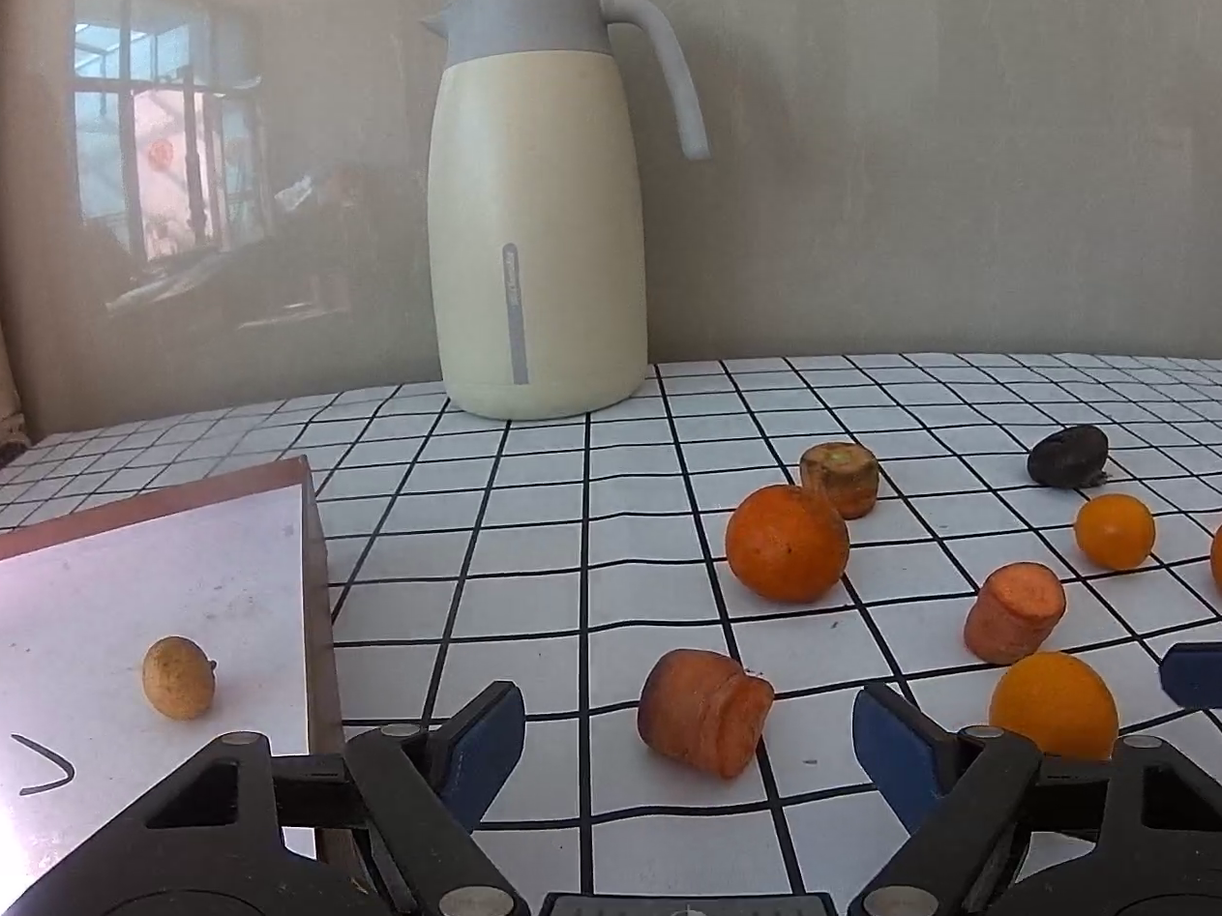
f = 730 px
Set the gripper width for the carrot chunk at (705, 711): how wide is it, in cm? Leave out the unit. 3
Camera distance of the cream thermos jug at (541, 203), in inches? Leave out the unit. 14
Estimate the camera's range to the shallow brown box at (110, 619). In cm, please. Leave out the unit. 22
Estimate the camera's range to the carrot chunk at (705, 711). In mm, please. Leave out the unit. 165
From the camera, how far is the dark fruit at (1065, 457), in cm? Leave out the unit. 31
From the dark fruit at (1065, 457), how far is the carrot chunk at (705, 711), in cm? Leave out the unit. 24
